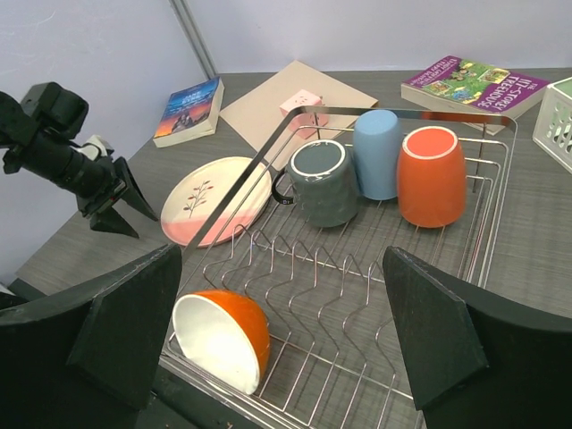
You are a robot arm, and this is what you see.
If this photo were mirrored left-to-right, would the orange mug near <432, 174> then appear to the left of the grey mug near <320, 170>?
Yes
To guide a person at the camera from the orange mug near <432, 174> to the grey mug near <320, 170>, do I say go right or left?
Left
Suppose someone pokes the plate near <189, 205> so it slides right in the picture; does it go toward the centre or away from the centre of the frame?
Toward the centre
